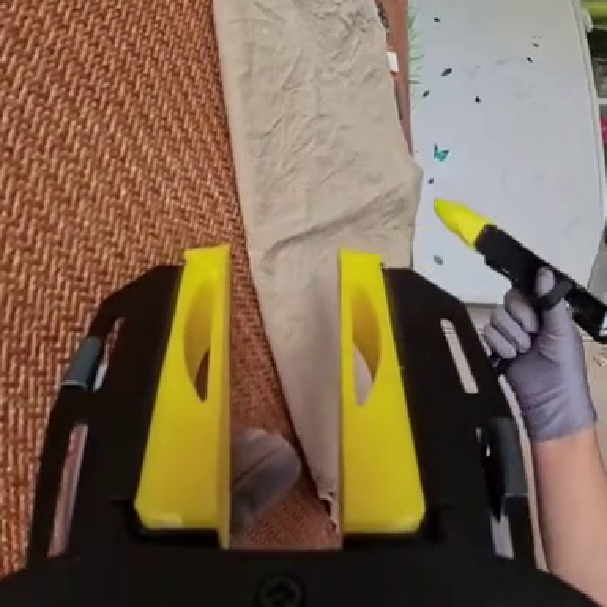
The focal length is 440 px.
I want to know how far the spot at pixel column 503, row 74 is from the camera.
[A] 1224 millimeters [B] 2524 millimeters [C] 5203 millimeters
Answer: B
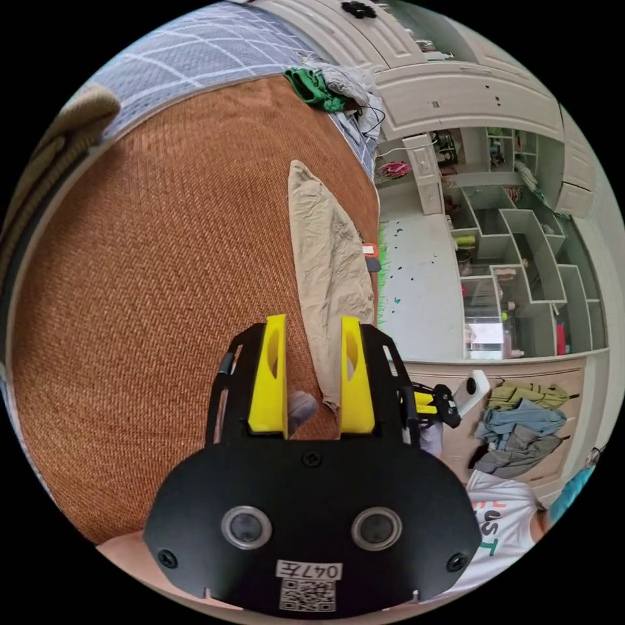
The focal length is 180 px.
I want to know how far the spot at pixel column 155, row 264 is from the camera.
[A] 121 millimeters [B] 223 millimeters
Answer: B
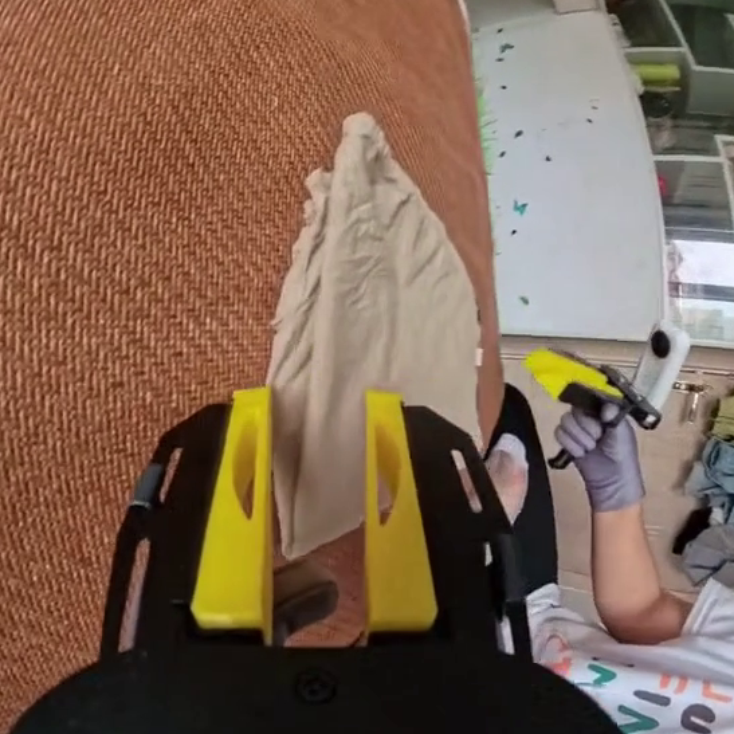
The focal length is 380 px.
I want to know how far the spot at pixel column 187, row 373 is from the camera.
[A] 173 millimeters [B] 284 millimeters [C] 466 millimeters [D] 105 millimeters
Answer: B
